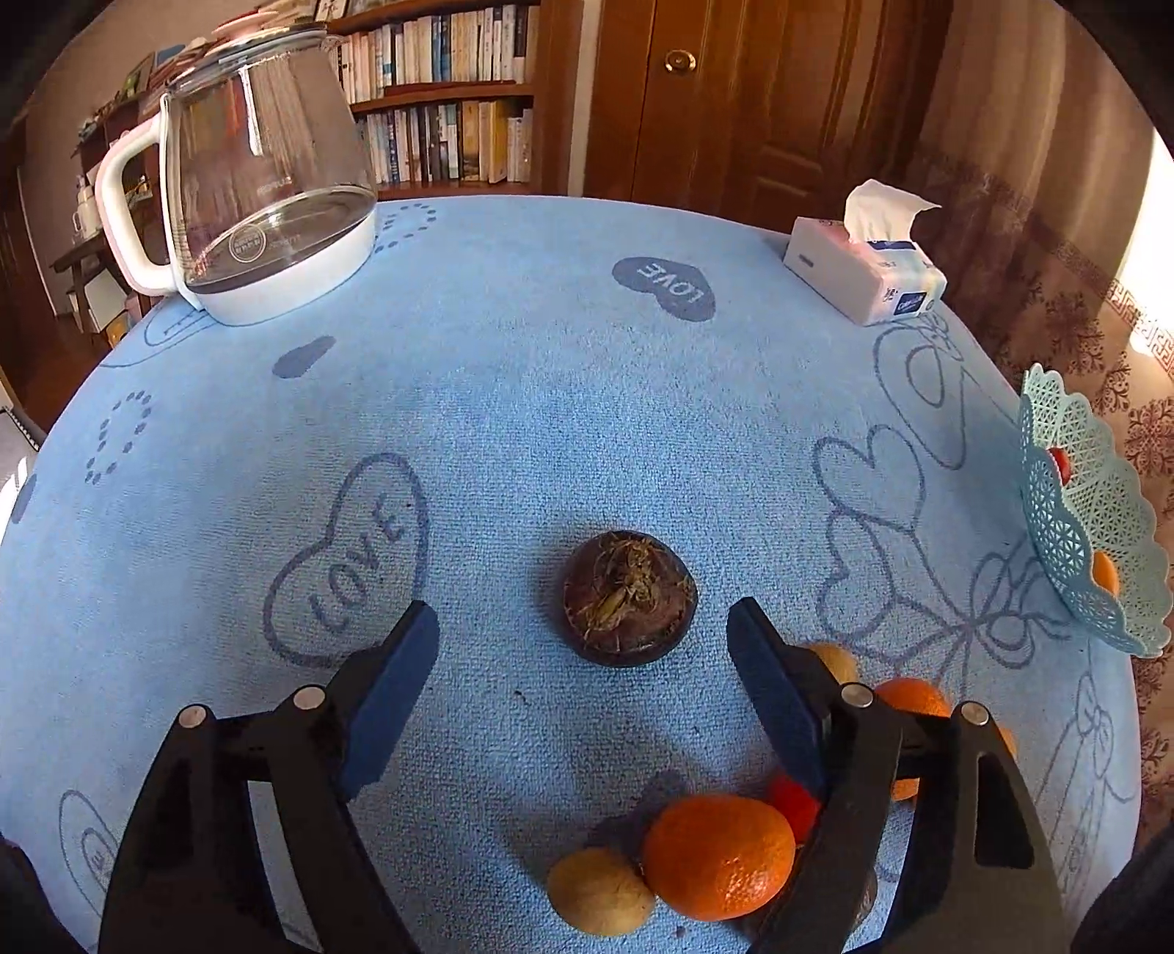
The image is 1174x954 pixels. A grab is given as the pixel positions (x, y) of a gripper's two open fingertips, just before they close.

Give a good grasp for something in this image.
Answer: [[533, 554], [716, 647]]

